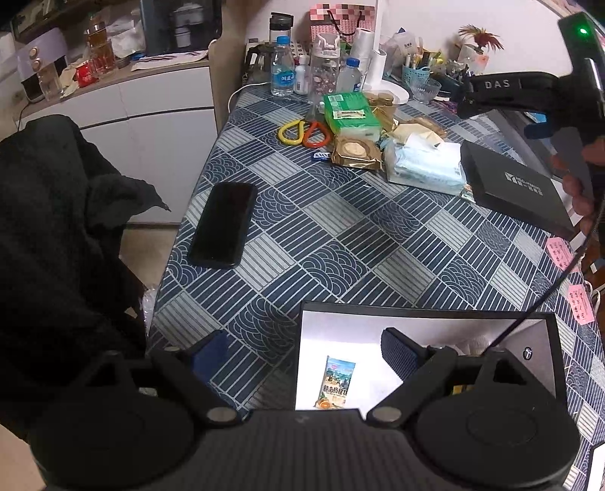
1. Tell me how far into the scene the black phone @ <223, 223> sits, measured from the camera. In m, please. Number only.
0.407
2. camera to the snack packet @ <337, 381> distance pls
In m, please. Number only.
0.301
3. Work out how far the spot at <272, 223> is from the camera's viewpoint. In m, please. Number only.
0.425
